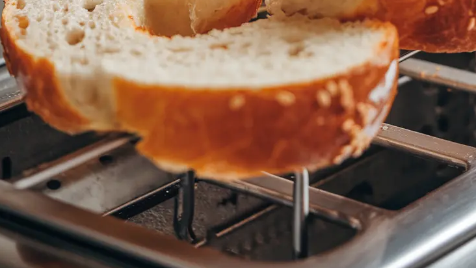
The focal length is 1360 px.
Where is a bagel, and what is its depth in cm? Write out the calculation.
Pixel: (183, 79)
Edges: (5, 7), (385, 111)
Size in the image = sqrt((385 - 5)^2 + (111 - 7)^2) = 394 px
Physical size ≈ 9.5 cm
Depth = focal length * physical size / size in the image = 1360 * 9.5 / 394 = 32.8 cm
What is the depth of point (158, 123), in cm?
31.1
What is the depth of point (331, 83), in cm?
31.3
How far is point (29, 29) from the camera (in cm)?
34.3
